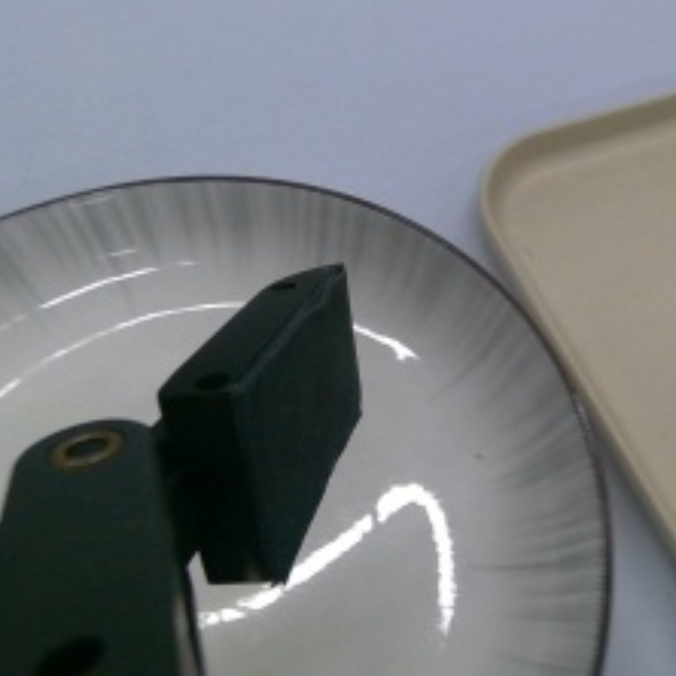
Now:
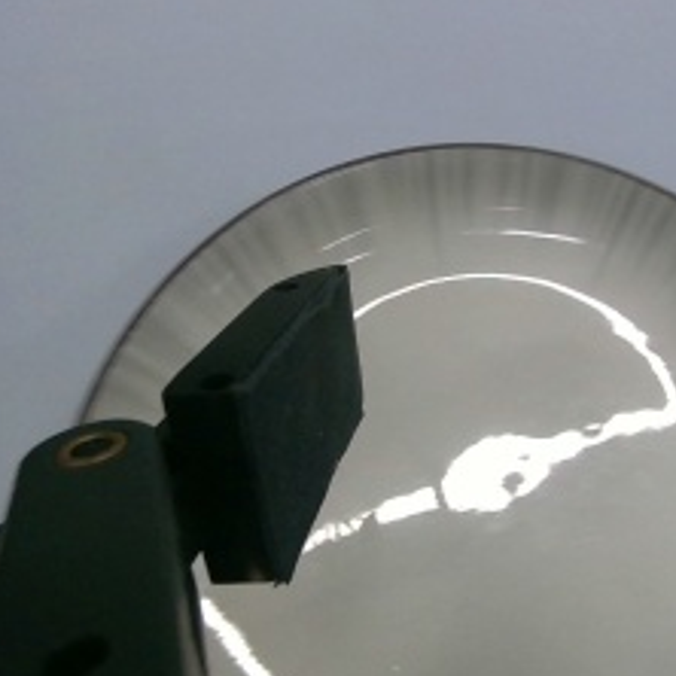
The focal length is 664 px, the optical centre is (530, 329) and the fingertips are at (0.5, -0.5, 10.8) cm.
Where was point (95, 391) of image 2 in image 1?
out of view
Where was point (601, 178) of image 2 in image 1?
[288, 199]
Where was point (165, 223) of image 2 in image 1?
out of view
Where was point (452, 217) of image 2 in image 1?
[135, 256]
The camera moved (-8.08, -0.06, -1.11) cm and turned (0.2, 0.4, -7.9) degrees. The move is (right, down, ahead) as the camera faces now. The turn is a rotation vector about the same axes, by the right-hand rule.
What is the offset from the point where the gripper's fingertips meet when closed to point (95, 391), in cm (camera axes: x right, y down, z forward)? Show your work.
Same point in image 1: out of view, so can't triangulate
Depth by eye ≈ 13.1 cm
Right of the camera = (x - centre x) · depth / focal length = (95 - 530) · 13.1 / 664 = -8.6 cm
Down from the camera = (y - centre y) · depth / focal length = (391 - 329) · 13.1 / 664 = 1.2 cm
From the fingertips = (right, down, depth) - fingertips = (-8.6, 1.2, 13.1) - (0.5, -0.5, 10.8) = (-9.1, 1.7, 2.3) cm
Is that point where the fingertips would close? no
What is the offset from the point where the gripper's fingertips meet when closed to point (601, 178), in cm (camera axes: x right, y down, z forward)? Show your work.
Same point in image 1: (288, 199)
Lens distortion: small
Without the rotation = (288, 199) rotated by (-0.2, -0.4, 7.9) degrees = (303, 169)
Shift in x = 303 - 601 = -298 px
Pixels from centre = 303 - 530 = -227 px
Depth = (focal length · move right - pixels from centre · move ahead) / shift = (664 · (-8.08) - (-227) · (-1.11)) / (-298) = (-5365.12 - 251.97) / (-298) = -5617.09 / (-298) = 18.8 cm
Right of the camera = (x - centre x) · depth / focal length = (601 - 530) · 18.8 / 664 = 2.0 cm
Down from the camera = (y - centre y) · depth / focal length = (178 - 329) · 18.8 / 664 = -4.3 cm
From the fingertips = (right, down, depth) - fingertips = (2.0, -4.3, 18.8) - (0.5, -0.5, 10.8) = (1.5, -3.8, 8.0) cm
Is that point where the fingertips would close? no
